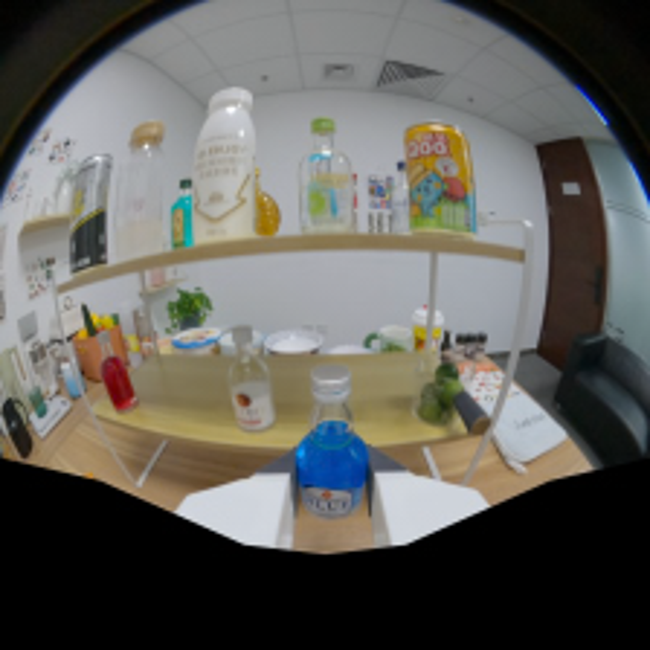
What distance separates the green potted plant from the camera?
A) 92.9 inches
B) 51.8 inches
B
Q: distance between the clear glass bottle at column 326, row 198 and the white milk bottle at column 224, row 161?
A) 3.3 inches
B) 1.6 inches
A
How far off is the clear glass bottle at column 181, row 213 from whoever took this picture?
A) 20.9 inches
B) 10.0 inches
B
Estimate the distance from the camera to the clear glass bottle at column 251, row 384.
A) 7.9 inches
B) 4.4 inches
A
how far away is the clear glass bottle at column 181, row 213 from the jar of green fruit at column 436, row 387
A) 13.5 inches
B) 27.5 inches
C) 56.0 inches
A
